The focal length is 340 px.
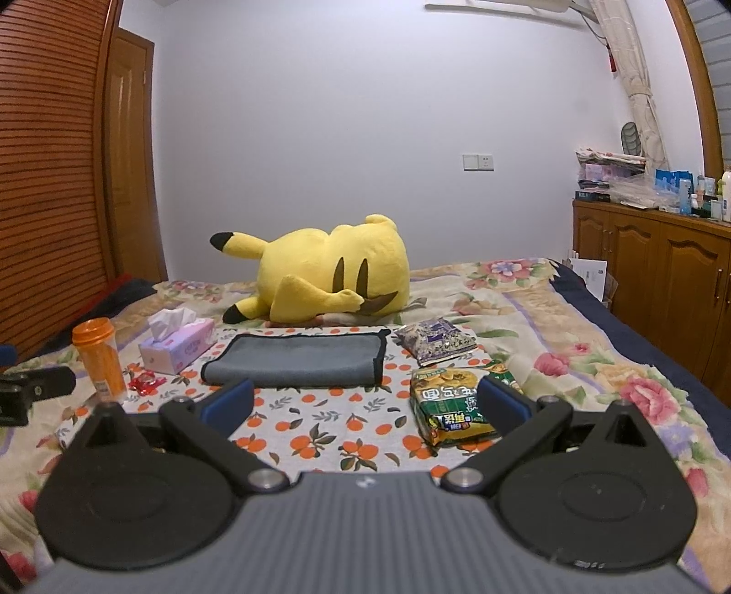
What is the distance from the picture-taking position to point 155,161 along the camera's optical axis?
1.767m

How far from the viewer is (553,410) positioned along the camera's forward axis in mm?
79

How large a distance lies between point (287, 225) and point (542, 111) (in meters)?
1.636

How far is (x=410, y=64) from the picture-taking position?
152.6 centimetres

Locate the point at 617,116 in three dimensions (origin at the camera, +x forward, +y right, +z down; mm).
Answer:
(1450, 1571, -1150)

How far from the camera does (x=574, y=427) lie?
7.7 centimetres

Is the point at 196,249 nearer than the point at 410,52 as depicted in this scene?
No

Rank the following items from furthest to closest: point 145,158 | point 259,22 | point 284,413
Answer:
1. point 145,158
2. point 259,22
3. point 284,413

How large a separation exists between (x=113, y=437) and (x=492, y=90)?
204.6cm

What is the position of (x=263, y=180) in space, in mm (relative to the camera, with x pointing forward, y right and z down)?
(1780, -589, -680)

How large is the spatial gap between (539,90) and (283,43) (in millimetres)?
1517

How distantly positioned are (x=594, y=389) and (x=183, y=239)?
219.7 cm

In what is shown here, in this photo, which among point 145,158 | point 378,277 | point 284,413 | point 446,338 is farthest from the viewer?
point 145,158

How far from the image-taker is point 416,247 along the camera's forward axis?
1843 millimetres

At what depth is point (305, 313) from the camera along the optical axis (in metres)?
0.759

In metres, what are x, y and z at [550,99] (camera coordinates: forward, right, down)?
(1.499, 1.065, -1.165)

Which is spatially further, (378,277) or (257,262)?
(257,262)

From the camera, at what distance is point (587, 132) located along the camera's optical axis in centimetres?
152.3

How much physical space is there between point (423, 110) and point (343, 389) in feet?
5.384

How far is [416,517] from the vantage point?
4.6cm

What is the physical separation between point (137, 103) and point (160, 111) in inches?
7.66

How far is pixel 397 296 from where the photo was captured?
802mm

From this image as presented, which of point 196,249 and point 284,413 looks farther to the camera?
point 196,249
